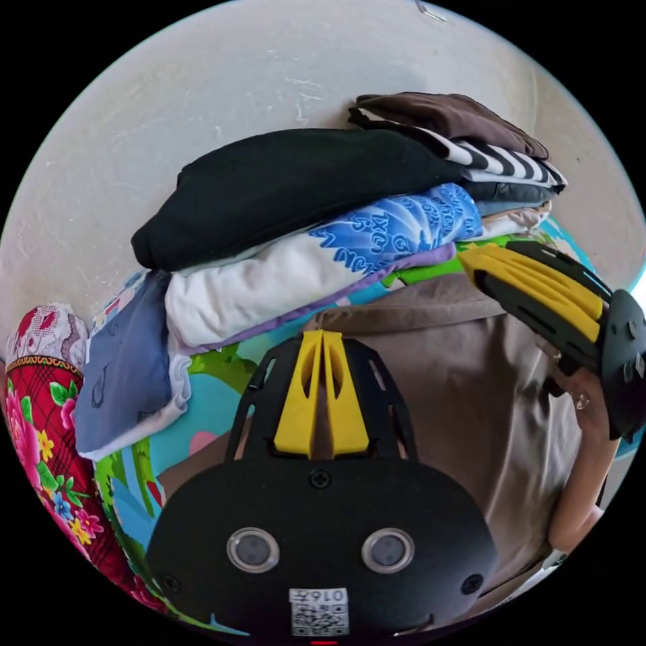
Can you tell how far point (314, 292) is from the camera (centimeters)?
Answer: It's about 19.7 cm away.
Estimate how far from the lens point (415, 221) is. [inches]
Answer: 6.8 in or so.
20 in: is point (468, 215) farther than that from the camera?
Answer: nope
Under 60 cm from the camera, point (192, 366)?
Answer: yep
